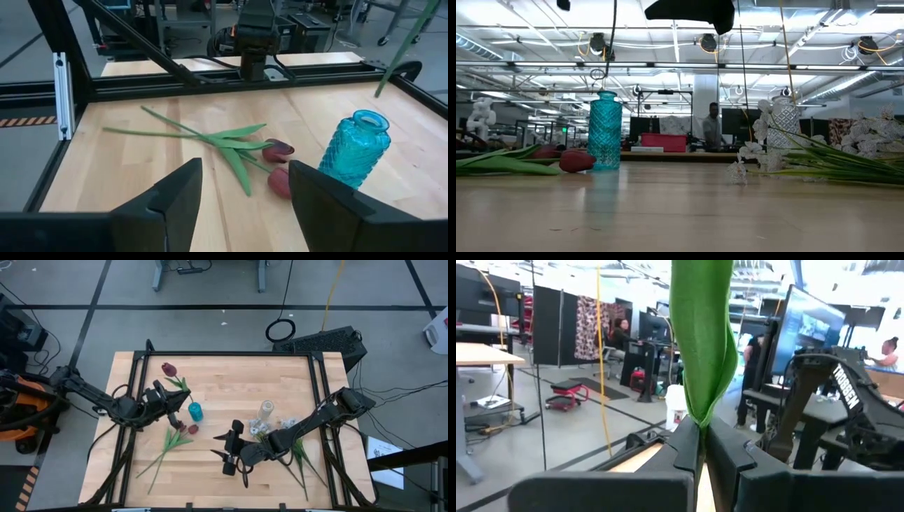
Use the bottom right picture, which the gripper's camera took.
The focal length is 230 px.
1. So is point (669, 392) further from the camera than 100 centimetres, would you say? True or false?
true
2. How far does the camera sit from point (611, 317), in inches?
219.4 inches
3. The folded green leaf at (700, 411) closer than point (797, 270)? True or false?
true
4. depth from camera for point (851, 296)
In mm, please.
4053 millimetres
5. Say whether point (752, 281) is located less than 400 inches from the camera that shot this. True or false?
true
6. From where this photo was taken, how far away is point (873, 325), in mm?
3992 millimetres
